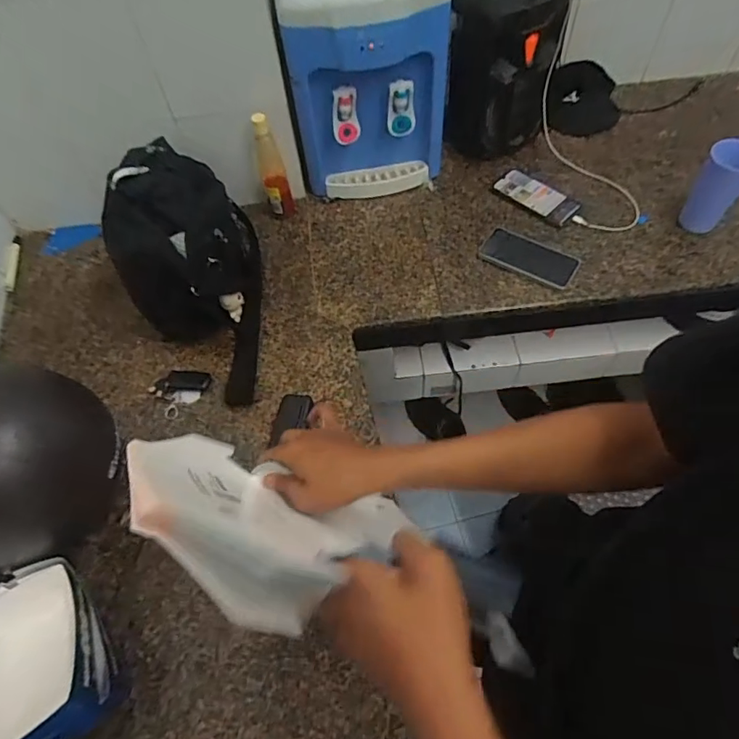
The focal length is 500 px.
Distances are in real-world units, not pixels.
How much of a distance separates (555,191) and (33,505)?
98.7 cm

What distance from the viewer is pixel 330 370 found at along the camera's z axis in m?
0.819

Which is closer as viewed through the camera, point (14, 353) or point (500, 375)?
point (14, 353)

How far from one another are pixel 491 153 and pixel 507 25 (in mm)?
234

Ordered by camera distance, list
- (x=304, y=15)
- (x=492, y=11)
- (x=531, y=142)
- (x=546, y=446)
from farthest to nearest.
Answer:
(x=531, y=142)
(x=492, y=11)
(x=304, y=15)
(x=546, y=446)

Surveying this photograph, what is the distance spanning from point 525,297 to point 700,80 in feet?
2.414

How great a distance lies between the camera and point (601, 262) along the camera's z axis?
901 mm

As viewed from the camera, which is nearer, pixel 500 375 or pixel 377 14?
pixel 377 14

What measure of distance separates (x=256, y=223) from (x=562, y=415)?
2.470 ft

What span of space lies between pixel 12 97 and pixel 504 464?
0.984 m

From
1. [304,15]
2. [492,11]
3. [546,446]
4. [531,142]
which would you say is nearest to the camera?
[546,446]

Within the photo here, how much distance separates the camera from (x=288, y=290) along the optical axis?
0.909m

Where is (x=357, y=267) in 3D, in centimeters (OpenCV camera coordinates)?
(-2.2, -18.8, 92.9)

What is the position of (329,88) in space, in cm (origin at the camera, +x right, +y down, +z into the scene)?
(-6.6, -47.1, 84.7)

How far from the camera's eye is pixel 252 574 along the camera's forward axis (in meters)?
0.308

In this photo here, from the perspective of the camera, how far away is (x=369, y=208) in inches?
39.49

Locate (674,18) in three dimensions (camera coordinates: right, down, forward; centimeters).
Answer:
(61.9, -71.2, 102.3)

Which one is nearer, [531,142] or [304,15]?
[304,15]

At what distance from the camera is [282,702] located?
58.9cm

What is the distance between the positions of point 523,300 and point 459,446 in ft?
1.579

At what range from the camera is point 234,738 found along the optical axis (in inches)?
22.55

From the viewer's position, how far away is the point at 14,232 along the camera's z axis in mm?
1013

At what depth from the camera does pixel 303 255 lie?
954 mm
